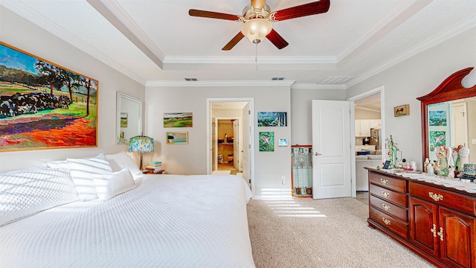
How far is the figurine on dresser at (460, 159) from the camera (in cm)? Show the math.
Edge pixels: (459, 144), (460, 170)
True size: about 26.8 cm
Size in pixels = sqrt((460 - 459)^2 + (170 - 144)^2) = 26 px
Focal length: about 190 px
Distance from the camera = focal length * true size / size in pixels = 190 * 26.8 / 26 = 195.8 cm
